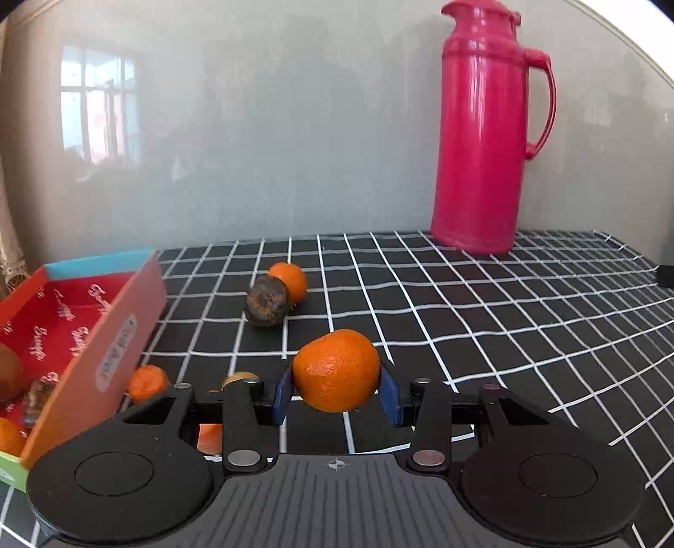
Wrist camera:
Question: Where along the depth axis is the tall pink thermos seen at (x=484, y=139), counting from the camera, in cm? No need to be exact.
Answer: around 34 cm

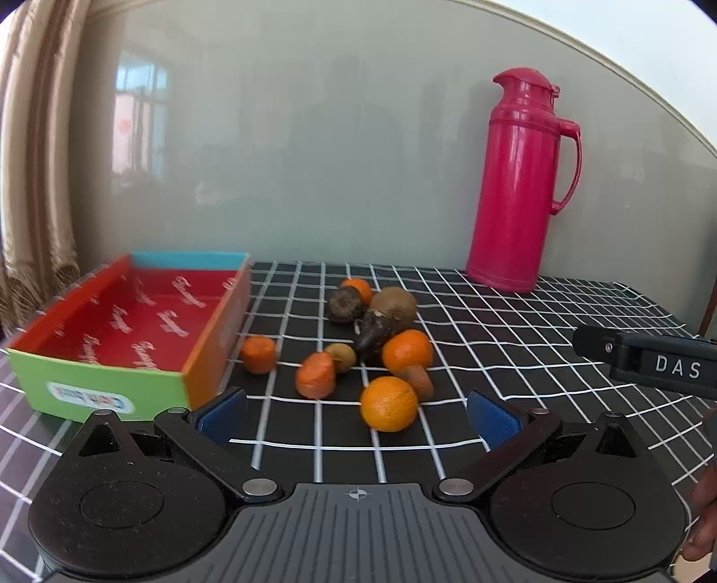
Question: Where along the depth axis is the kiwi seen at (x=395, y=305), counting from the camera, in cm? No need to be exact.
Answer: around 33 cm

